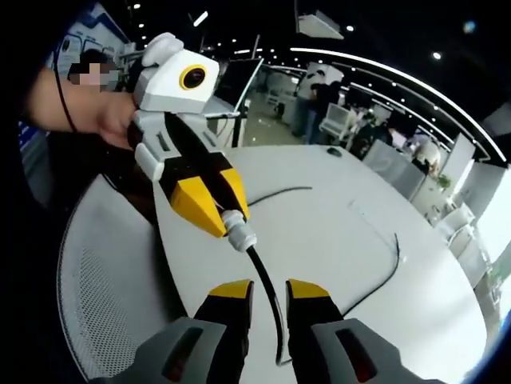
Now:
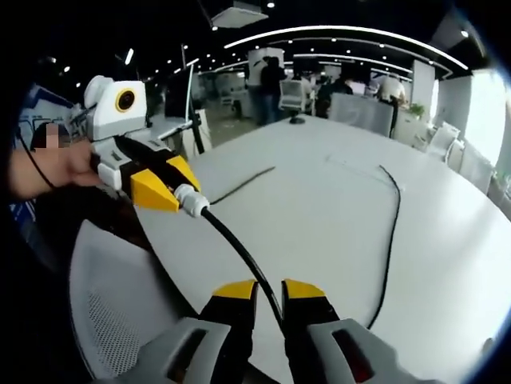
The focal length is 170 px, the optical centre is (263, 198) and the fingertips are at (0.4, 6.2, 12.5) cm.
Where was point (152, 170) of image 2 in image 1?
[203, 179]
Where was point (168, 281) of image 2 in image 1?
[163, 262]
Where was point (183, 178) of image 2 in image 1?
[235, 201]
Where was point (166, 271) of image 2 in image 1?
[165, 254]
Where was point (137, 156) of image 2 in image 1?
[188, 153]
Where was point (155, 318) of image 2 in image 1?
[140, 295]
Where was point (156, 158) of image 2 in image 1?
[209, 162]
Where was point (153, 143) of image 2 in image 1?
[207, 138]
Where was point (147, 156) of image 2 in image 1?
[199, 156]
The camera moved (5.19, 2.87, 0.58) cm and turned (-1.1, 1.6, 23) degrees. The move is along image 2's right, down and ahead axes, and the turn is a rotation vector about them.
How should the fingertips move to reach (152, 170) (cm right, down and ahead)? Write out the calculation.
Match in image 1: (203, 179)
Lens distortion: too large to triangulate
Estimated depth ≈ 14.7 cm
Right of the camera ≈ -11.4 cm
Down from the camera ≈ -3.0 cm
From the fingertips = (right, down, depth) - fingertips = (-11.4, -3.0, 14.7) - (0.4, 6.2, 12.5) = (-11.8, -9.2, 2.2) cm
Would the fingertips close on that exact spot? no
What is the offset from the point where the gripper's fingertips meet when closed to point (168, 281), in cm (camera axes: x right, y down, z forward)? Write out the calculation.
Match in image 1: (163, 262)
Lens distortion: too large to triangulate
Estimated depth ≈ 27.1 cm
Right of the camera ≈ -19.1 cm
Down from the camera ≈ 16.5 cm
From the fingertips = (right, down, depth) - fingertips = (-19.1, 16.5, 27.1) - (0.4, 6.2, 12.5) = (-19.5, 10.3, 14.6) cm
Would the fingertips close on that exact spot? no
